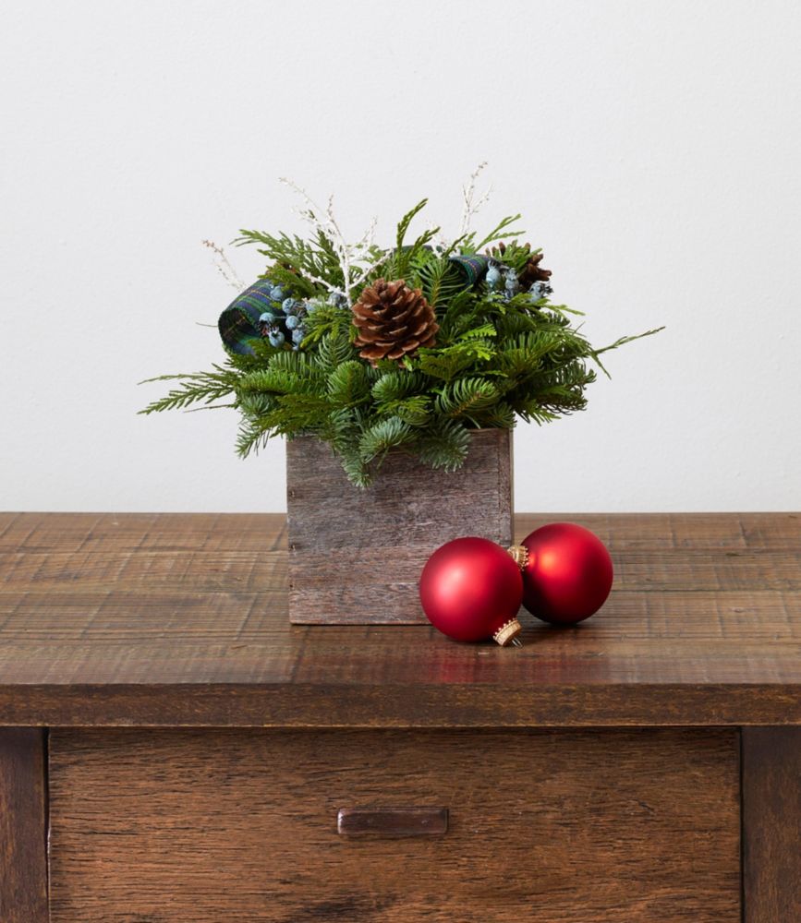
- depth of the evergreen arrangement at (x=393, y=341): 1.5 m.
- the wooden box planter at (x=384, y=527) distance to camera: 1.5 m.
- the shiny red ornament at (x=472, y=591) camera depth: 1.5 m.
- the brown pinecone at (x=393, y=321) camera range: 1.5 m.
